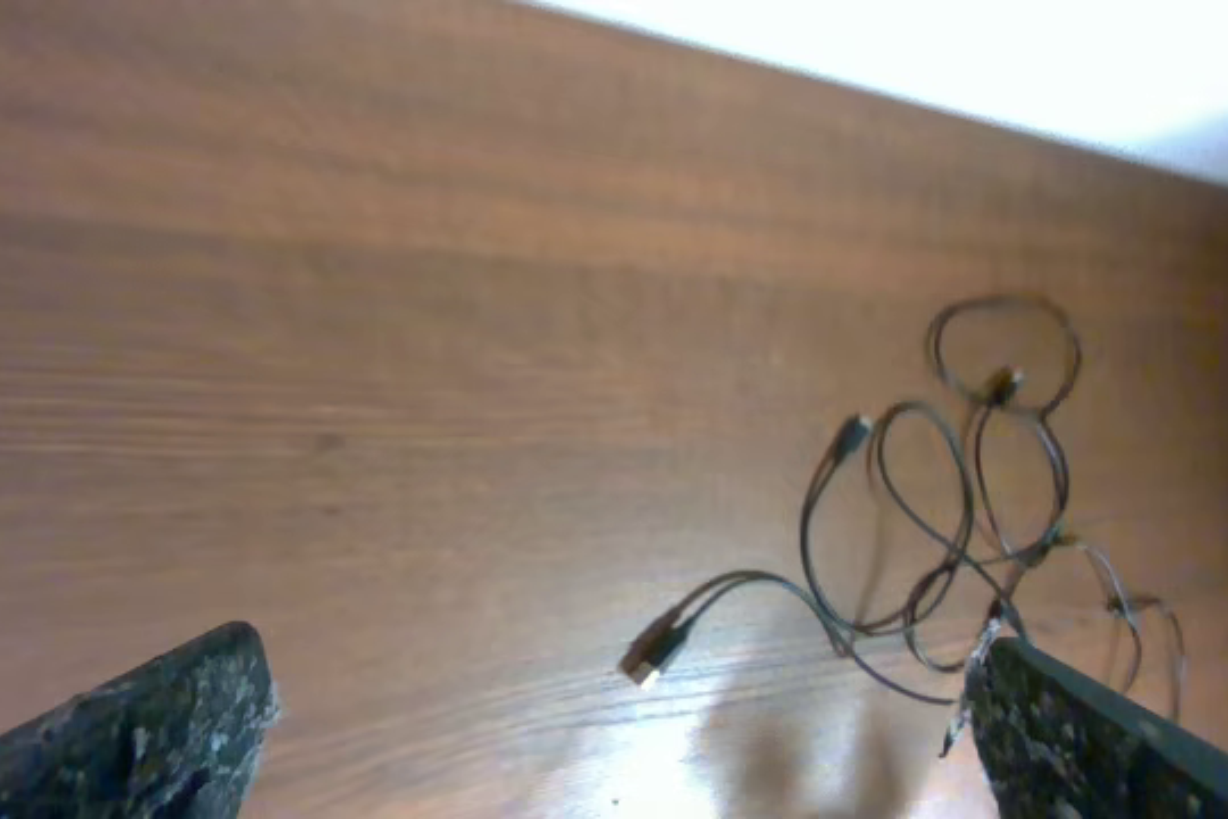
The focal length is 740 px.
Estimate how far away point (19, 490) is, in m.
0.301
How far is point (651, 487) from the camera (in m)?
0.439
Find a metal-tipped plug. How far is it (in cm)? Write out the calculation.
Position in the image: (660, 640)
Opposite edges: (633, 678), (681, 612)
Size in pixels = √((681 − 633)² + (678 − 612)²) = 82 px
Real size ≈ 4.7 cm
Distance = focal length × real size / size in pixels = 740 × 4.7 / 82 = 42.4 cm
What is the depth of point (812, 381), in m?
0.500
